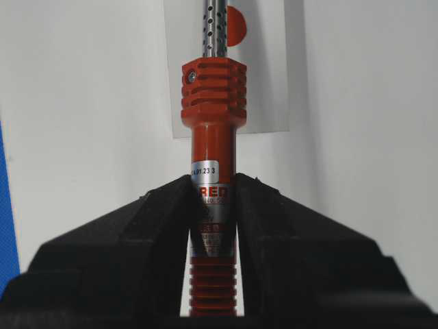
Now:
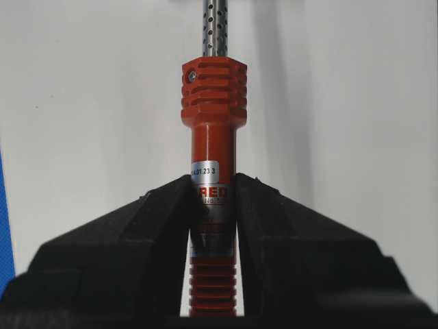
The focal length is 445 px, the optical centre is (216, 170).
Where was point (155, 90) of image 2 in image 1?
hidden
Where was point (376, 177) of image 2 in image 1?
hidden
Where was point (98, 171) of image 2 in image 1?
hidden
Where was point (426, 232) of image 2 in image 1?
out of view
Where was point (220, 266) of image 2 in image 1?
moved
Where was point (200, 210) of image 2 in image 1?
moved
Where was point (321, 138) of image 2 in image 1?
hidden
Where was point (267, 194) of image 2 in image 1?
on the gripper
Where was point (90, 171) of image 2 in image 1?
hidden
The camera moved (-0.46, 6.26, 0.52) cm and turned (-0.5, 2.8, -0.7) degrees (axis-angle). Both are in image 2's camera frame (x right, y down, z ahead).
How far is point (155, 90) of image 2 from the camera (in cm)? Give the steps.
Match in image 1: hidden, so can't triangulate
Depth ≈ 23.1 cm
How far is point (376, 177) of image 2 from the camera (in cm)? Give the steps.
Match in image 1: hidden, so can't triangulate
Depth ≈ 24.2 cm
